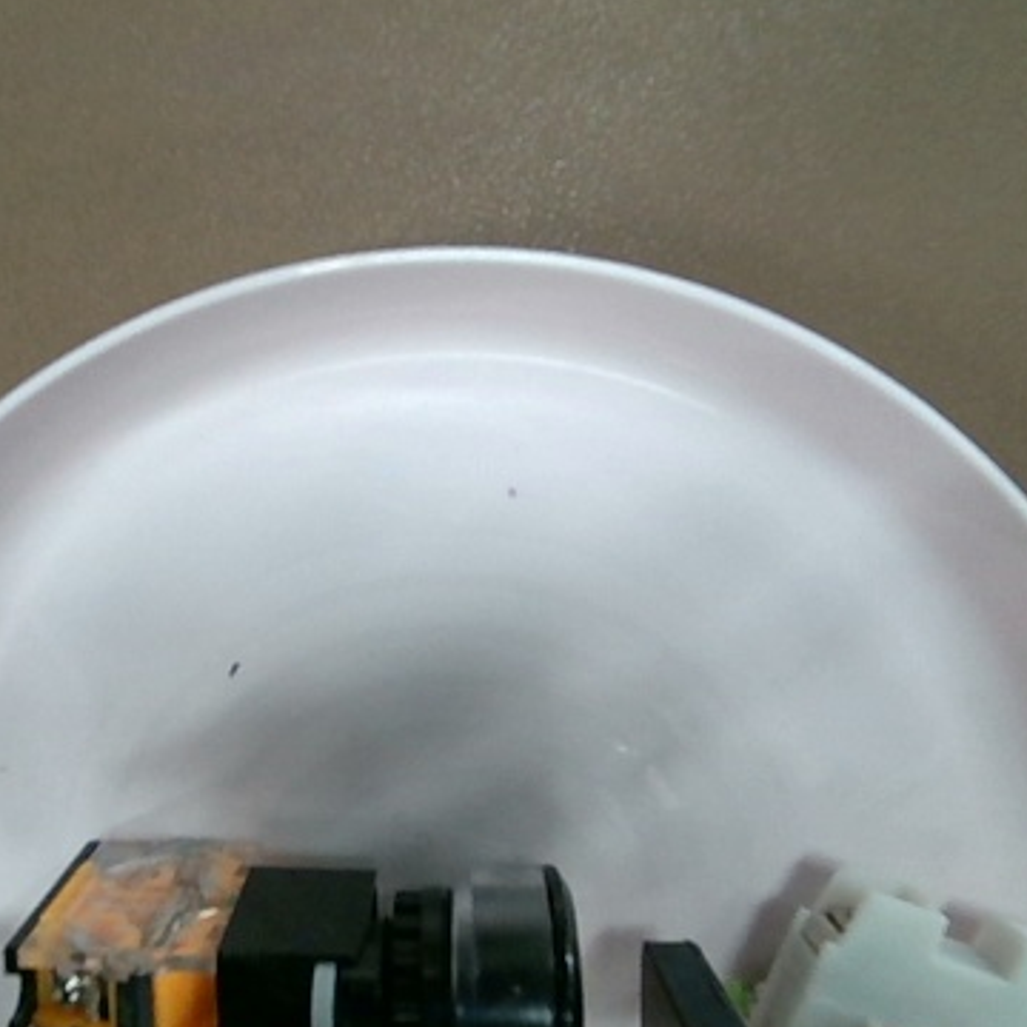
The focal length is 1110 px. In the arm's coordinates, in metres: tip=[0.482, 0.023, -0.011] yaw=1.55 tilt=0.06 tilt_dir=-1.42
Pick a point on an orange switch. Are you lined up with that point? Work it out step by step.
Orange switch: pixel (300, 1019)
Going straight down, the gripper lands at: (315, 965)
Error right in the image ~ 0.003 m
Error up in the image ~ 0.012 m, after correcting for the viewing angle (in raw pixels, the point is below the landing spot)
Image right, in the arm's axes = (cos(yaw), sin(yaw)) = (cos(1.55), sin(1.55)) = (0.021, 1.000)
Image up, in the arm's axes = (-sin(yaw), cos(yaw)) = (-1.000, 0.021)
Move = error right * image right + error up * image up = 0.003 * (0.021, 1.000) + 0.012 * (-1.000, 0.021) = (-0.012, 0.003) m
Target = tip + move = (0.482, 0.023) + (-0.012, 0.003) = (0.470, 0.026) m
Length of the move = sqrt((-0.012)**2 + 0.003**2) = 0.012 m
Lined up (within 0.02 m)? 0.012 < 0.02, so yes
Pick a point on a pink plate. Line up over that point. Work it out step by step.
Pink plate: pixel (469, 532)
Going straight down, the gripper lands at: (315, 965)
Error right in the image ~ 0.023 m
Error up in the image ~ 0.065 m
Image right, in the arm's axes = (cos(yaw), sin(yaw)) = (cos(1.55), sin(1.55)) = (0.021, 1.000)
Image up, in the arm's axes = (-sin(yaw), cos(yaw)) = (-1.000, 0.021)
Move = error right * image right + error up * image up = 0.023 * (0.021, 1.000) + 0.065 * (-1.000, 0.021) = (-0.065, 0.024) m
Target = tip + move = (0.482, 0.023) + (-0.065, 0.024) = (0.417, 0.047) m
Length of the move = sqrt((-0.065)**2 + 0.024**2) = 0.069 m
Lined up before the move (within 0.02 m)? 0.069 >= 0.02, so no
